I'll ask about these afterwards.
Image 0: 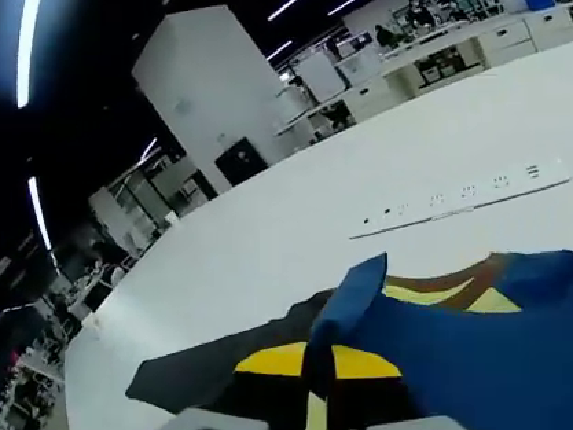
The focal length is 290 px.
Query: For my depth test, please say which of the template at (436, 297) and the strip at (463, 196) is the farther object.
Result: The strip
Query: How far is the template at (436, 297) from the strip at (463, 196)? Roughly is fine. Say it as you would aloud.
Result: Fifteen centimetres
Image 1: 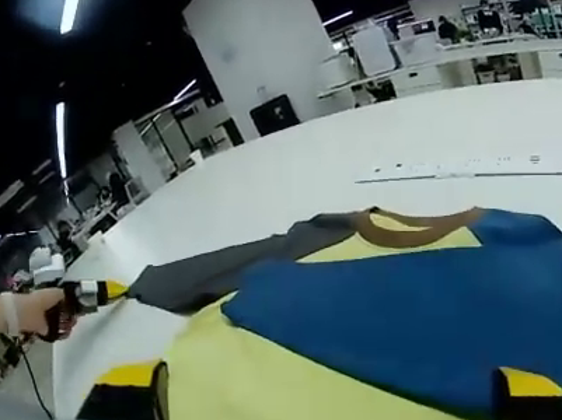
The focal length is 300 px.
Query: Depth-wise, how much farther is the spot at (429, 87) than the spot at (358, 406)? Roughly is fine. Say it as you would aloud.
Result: One hundred sixty-three centimetres
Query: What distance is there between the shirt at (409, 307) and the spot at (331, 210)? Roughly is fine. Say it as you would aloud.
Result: Twenty-one centimetres
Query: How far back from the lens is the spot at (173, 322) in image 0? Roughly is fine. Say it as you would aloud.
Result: Fifty-one centimetres
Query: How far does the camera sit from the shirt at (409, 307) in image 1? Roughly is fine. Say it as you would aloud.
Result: Eighteen centimetres
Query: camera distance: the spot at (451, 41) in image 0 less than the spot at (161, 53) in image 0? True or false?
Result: True
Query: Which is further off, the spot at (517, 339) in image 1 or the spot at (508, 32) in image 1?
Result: The spot at (508, 32) in image 1
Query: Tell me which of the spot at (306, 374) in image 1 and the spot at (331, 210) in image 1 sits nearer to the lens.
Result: The spot at (306, 374) in image 1
